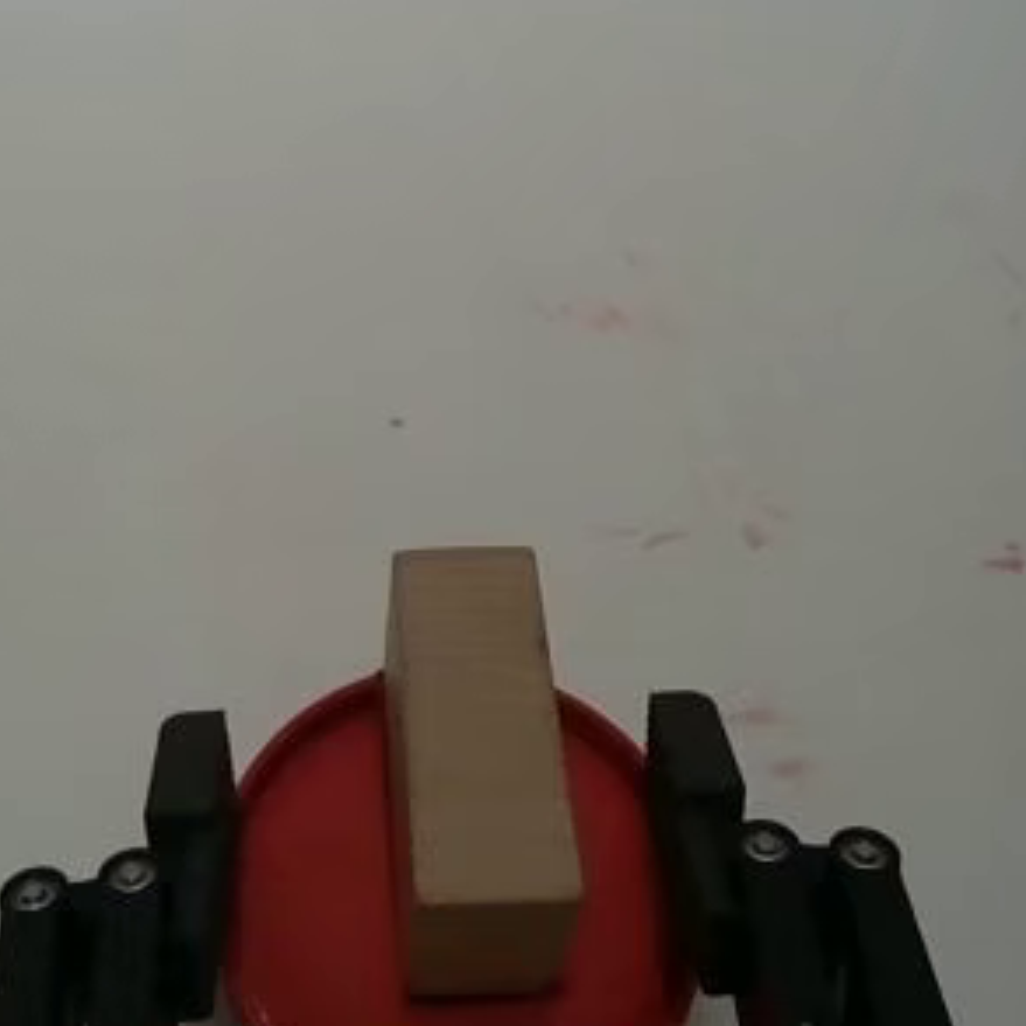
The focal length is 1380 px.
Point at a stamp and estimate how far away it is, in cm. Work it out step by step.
Position in the image: (477, 775)
Endpoints: (463, 546), (499, 996)
Span in the image = √((499 - 463)² + (996 - 546)²) = 451 px
Actual span ≈ 5.2 cm
Distance from the camera = focal length × actual span / span in the image = 1380 × 5.2 / 451 = 15.9 cm
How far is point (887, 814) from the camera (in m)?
0.204
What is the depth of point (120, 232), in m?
0.272
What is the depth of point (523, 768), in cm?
15.4
